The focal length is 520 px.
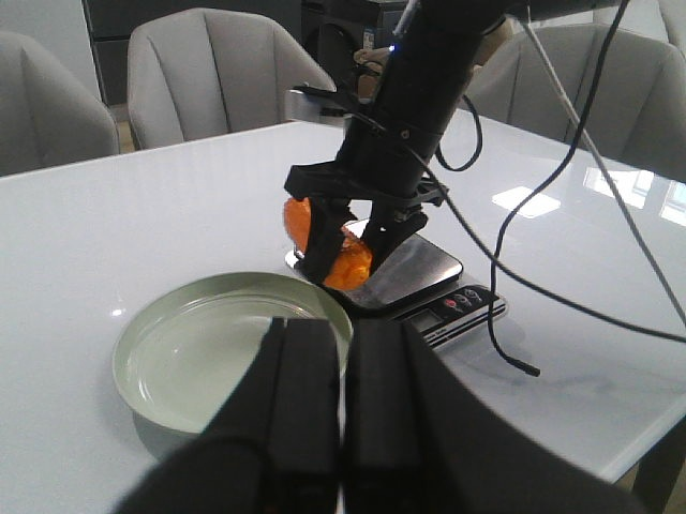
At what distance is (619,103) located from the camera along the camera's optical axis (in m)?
1.084

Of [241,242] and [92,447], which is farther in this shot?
[241,242]

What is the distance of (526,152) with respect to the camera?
0.928m

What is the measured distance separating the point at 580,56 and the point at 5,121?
45.18 inches

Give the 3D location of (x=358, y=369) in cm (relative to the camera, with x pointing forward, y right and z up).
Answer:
(9.4, 0.3, -2.4)

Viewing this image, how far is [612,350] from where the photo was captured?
0.489m

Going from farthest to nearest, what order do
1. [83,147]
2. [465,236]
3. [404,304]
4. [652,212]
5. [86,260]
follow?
[83,147] > [652,212] > [465,236] > [86,260] > [404,304]

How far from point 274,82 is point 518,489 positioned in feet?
4.255

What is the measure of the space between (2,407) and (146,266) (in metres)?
0.211

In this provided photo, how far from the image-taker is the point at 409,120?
36.7cm

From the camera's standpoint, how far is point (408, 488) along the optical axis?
0.075 m

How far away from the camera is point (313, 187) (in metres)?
0.366

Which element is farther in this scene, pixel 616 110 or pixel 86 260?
pixel 616 110

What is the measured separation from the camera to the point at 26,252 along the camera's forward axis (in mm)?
610

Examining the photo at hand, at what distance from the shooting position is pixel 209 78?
1.236 metres

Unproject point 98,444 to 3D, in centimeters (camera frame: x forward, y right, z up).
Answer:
(38.2, -17.7, -15.3)

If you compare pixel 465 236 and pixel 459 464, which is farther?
pixel 465 236

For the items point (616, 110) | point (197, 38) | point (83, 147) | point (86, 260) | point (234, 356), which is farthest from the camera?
point (197, 38)

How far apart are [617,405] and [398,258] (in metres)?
0.231

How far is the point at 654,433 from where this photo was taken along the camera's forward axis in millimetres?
408

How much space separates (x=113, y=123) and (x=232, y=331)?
0.710 m

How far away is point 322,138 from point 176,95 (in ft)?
1.374

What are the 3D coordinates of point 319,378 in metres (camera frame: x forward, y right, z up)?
(0.090, -0.004, -0.025)
